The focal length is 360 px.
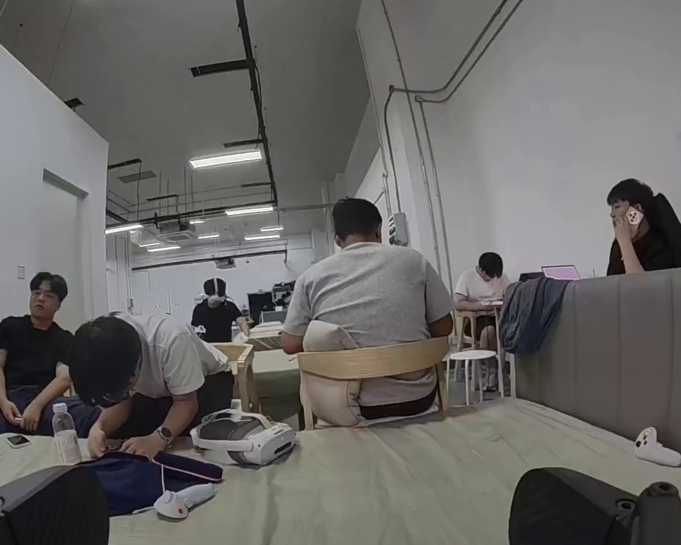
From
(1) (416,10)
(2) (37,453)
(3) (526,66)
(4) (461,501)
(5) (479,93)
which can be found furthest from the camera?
(1) (416,10)

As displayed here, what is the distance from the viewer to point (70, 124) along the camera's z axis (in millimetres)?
2753

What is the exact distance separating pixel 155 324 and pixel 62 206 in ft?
9.40

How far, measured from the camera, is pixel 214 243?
672.3 cm

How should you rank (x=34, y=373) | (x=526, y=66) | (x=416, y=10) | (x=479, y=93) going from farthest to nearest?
(x=416, y=10) → (x=479, y=93) → (x=526, y=66) → (x=34, y=373)

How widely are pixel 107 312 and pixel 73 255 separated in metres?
0.79

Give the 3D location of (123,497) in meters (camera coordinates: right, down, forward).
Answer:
(-0.418, 0.434, 0.512)

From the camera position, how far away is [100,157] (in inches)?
134.85

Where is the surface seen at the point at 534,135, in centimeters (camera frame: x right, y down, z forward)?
(163.1, -116.6, 261.0)

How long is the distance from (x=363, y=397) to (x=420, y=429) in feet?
0.75

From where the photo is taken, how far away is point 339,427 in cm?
103.7

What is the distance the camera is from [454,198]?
13.040 feet

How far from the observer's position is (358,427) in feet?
3.38

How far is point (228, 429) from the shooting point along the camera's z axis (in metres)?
0.84

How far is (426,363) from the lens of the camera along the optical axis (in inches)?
43.56

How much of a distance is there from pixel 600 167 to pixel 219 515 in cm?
269.9

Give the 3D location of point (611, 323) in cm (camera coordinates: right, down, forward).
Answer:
(65.0, 10.4, 69.5)

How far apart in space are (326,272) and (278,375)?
3.300 ft

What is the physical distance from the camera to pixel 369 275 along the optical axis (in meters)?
1.17

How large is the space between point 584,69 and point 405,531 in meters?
2.79

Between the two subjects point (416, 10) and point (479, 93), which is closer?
point (479, 93)

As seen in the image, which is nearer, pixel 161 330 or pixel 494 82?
pixel 161 330

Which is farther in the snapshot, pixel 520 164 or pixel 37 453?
pixel 520 164
